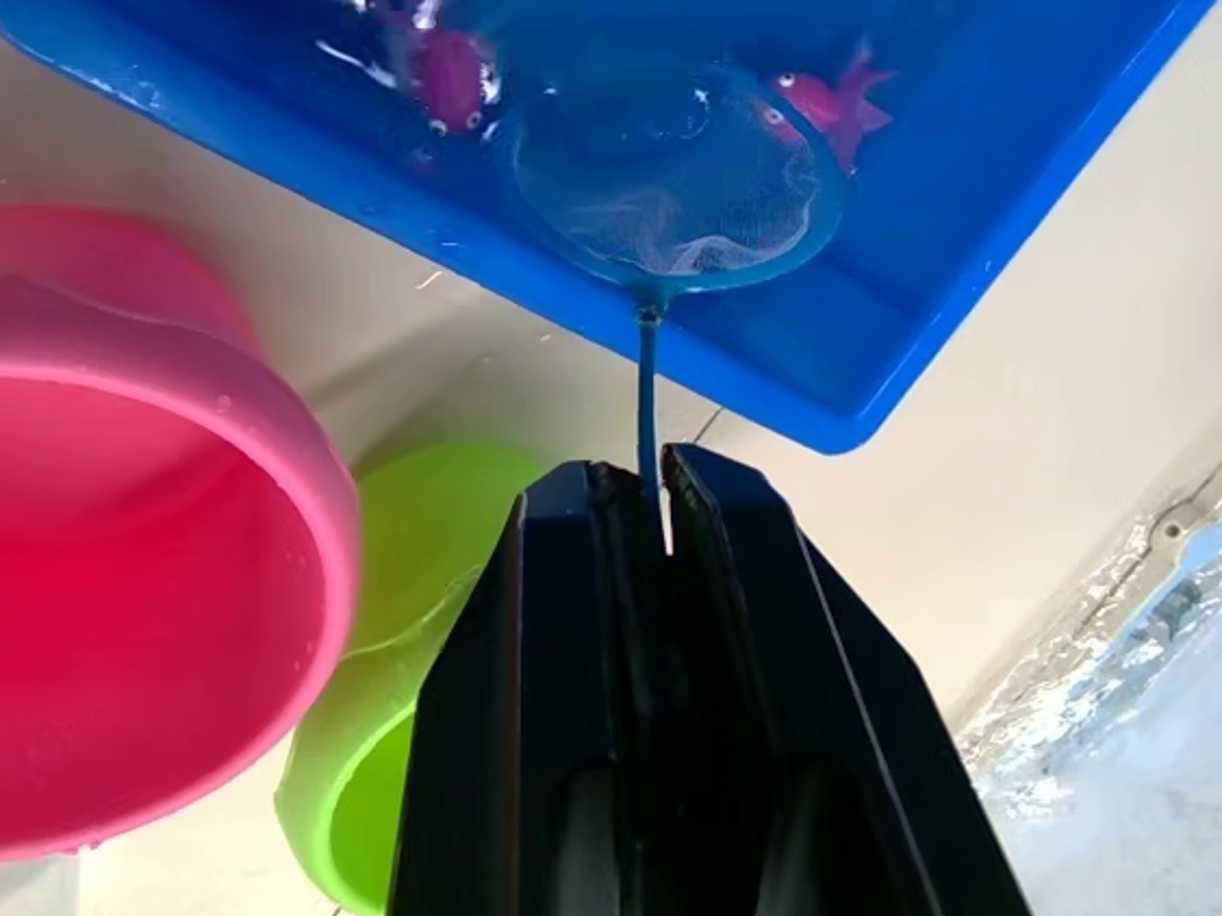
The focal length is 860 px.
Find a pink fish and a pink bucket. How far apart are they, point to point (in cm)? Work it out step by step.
Pink fish: pixel (841, 111), depth ≈ 22.3 cm
Pink bucket: pixel (122, 509), depth ≈ 20.4 cm
Offset in the image plane ≈ 20.6 cm
Depth offset = 22.3 − 20.4 = 1.9 cm
Distance = √(offset in the image plane² + depth offset²) = √(20.6² + 1.9²) = 20.7 cm
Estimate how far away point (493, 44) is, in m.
0.188
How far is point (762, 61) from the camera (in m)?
0.214
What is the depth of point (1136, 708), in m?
0.489
